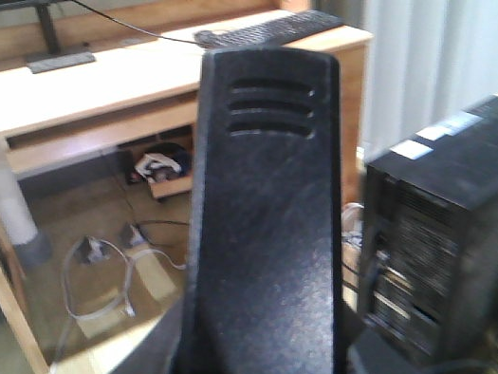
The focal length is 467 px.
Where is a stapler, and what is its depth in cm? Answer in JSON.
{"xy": [264, 190], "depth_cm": 10.6}
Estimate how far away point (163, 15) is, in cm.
159.1
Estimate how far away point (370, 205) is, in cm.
111.0
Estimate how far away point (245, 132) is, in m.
0.112
